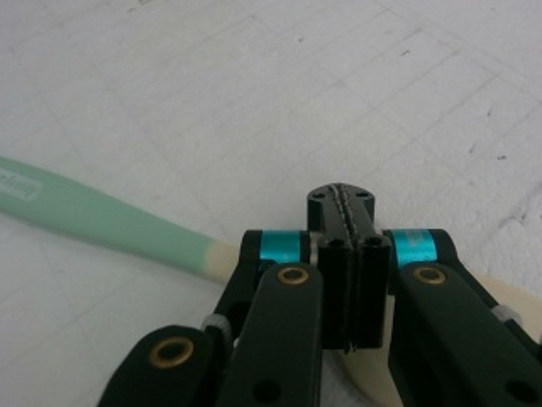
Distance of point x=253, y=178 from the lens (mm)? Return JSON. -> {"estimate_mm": 124}
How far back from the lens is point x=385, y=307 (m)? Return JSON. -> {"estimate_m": 0.075}
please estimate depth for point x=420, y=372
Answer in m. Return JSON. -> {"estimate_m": 0.061}
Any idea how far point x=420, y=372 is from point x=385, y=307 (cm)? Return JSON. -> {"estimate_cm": 1.5}
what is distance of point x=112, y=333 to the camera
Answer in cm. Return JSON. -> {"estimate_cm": 10.4}
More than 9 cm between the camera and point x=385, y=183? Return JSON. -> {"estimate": true}
